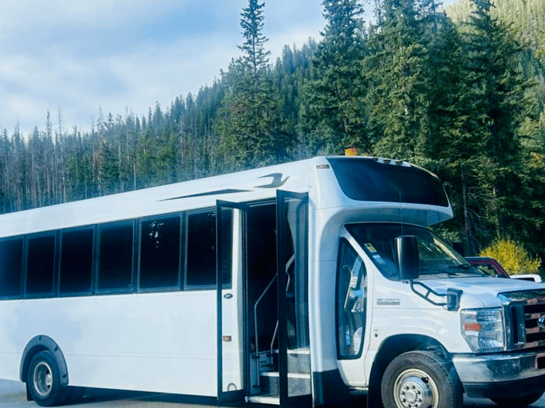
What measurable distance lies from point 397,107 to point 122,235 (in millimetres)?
42354

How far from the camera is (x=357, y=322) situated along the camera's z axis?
8485 mm

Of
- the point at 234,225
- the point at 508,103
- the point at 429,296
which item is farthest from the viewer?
the point at 508,103

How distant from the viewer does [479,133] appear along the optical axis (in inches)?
2082

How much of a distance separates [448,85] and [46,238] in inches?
1832

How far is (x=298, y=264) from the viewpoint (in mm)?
8784

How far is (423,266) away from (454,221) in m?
45.0

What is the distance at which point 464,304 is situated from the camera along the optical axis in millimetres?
7481

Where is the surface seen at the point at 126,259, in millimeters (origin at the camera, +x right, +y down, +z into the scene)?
(-2184, 830, 11022)

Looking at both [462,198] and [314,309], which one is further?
[462,198]

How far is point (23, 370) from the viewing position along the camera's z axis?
40.3 ft

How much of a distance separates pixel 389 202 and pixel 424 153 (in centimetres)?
4262

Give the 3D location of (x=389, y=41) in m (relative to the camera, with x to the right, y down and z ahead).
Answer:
(8.53, -11.95, 54.10)

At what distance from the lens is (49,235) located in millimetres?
12415

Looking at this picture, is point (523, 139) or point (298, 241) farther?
point (523, 139)

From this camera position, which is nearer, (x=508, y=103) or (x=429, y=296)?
(x=429, y=296)

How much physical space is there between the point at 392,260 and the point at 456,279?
0.74 m

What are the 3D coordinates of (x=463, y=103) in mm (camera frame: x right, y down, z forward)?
(13783, -7238, 53457)

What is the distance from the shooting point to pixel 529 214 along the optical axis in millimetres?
59451

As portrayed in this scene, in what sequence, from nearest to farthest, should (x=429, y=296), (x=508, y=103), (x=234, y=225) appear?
(x=429, y=296), (x=234, y=225), (x=508, y=103)

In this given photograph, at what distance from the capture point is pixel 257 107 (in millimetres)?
62648

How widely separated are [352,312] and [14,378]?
22.0ft

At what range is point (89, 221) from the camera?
11711 millimetres
